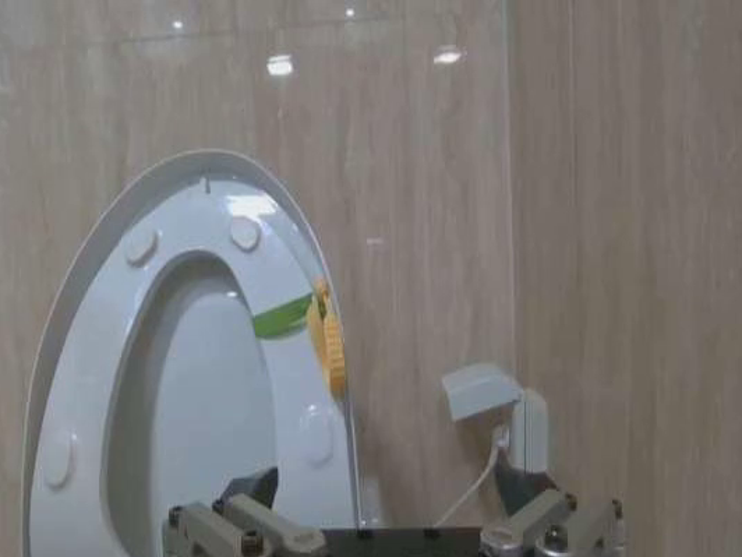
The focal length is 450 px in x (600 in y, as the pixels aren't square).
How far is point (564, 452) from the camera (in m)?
0.649
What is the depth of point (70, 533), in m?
0.504
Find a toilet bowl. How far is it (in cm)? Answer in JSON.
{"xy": [188, 376], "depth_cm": 57.7}
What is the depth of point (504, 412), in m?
0.740
